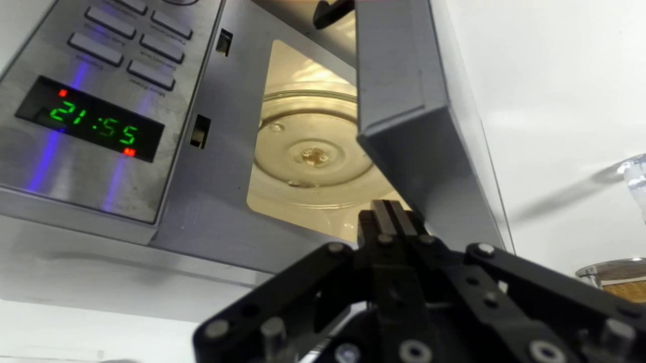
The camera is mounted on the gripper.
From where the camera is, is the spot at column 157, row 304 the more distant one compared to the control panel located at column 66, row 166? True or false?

True

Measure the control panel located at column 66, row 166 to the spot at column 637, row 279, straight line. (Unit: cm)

Approximately 143.2 centimetres.

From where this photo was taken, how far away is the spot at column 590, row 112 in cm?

Roughly 44.4 centimetres from the viewpoint.

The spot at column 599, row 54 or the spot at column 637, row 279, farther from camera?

The spot at column 637, row 279 sits farther back.

